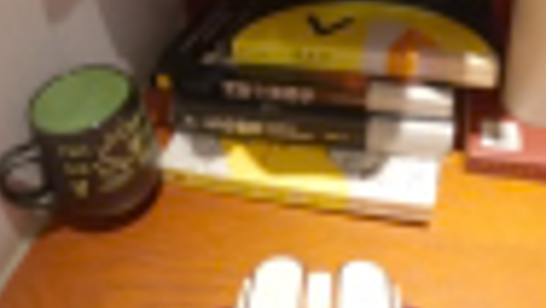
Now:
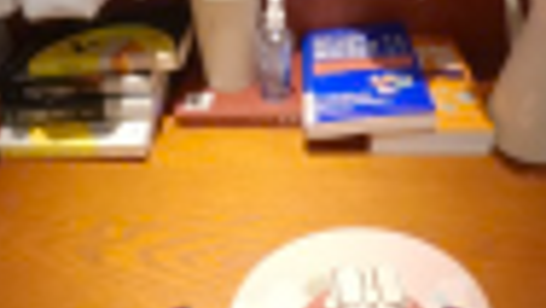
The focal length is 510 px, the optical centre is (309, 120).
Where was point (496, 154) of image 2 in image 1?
out of view
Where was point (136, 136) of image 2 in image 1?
[418, 183]
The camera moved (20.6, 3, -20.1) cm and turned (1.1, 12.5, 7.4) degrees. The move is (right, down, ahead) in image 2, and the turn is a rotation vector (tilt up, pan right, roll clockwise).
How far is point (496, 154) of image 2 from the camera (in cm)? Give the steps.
Match in image 1: out of view, so can't triangulate
Depth by eye ≈ 59.2 cm
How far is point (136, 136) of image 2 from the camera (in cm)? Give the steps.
Match in image 1: (418, 183)
Lens distortion: too large to triangulate
Depth by eye ≈ 56.6 cm
